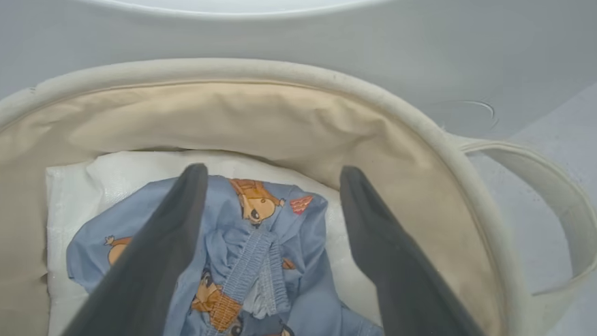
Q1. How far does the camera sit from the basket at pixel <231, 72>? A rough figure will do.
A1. 8 in or so.

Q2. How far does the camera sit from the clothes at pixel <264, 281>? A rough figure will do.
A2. 9 in or so.

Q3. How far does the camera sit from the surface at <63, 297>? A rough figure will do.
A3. 9 in or so.

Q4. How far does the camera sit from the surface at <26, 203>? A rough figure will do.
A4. 8 in or so.

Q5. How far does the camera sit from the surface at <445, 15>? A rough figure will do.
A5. 7 in or so.

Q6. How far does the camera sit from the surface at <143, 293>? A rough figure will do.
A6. 3 in or so.

